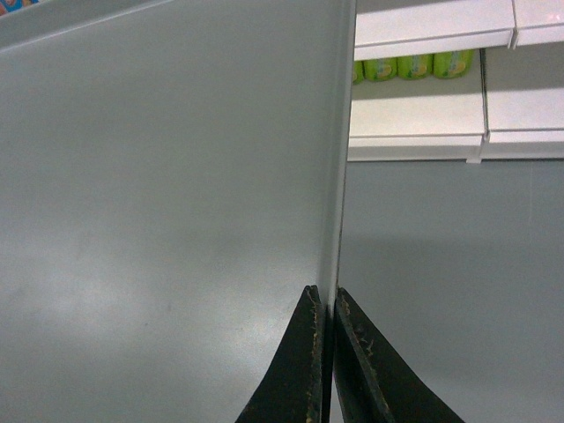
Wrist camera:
As seen in the photo, which lies farther from the camera: the spot at (167, 175) or point (326, 187)? Return JSON. Answer: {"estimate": "spot at (167, 175)"}
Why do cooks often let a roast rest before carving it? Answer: Resting helps the meat hold on to its juices when it is sliced.
Find the distance between point (271, 293) and the spot at (167, 175). (in centimeters) Return JSON. Answer: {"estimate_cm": 6.9}
What's the depth to point (261, 181) in centimeters? Return JSON. Answer: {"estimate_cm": 12.6}
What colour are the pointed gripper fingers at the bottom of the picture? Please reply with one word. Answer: Black
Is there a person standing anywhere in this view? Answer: No, nobody can be seen in the photo.
Point (244, 183) — depth in centimeters? Return JSON. Answer: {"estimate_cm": 12.9}
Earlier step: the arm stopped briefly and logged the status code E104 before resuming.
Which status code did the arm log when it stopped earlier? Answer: Status code E104
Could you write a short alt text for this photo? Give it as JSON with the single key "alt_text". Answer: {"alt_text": "A robot gripper's dark fingers in front of a smooth grey surface, with a row of items on a white shelf behind."}
